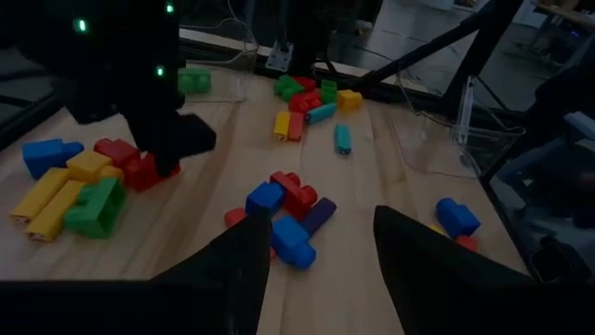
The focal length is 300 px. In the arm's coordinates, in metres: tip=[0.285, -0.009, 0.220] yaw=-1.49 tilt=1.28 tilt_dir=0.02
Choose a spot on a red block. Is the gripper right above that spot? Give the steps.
Red block: at (139, 172)
Where the gripper would land: below the picture
Offset right in the picture ≈ -0.175 m
Offset up in the picture ≈ 0.219 m
Picture right, in the arm's axes = (cos(yaw), sin(yaw)) = (cos(-1.49), sin(-1.49)) = (0.081, -0.997)
Picture up, in the arm's axes = (-sin(yaw), cos(yaw)) = (0.997, 0.081)
Move = offset right * picture right + offset up * picture up = -0.175 * (0.081, -0.997) + 0.219 * (0.997, 0.081) = (0.204, 0.192) m
New position = tip + move = (0.285, -0.009) + (0.204, 0.192) = (0.489, 0.183) m
Length of the move = sqrt(0.204^2 + 0.192^2) = 0.280 m
Lined up (within 0.02 m)? 0.280 >= 0.02, so no
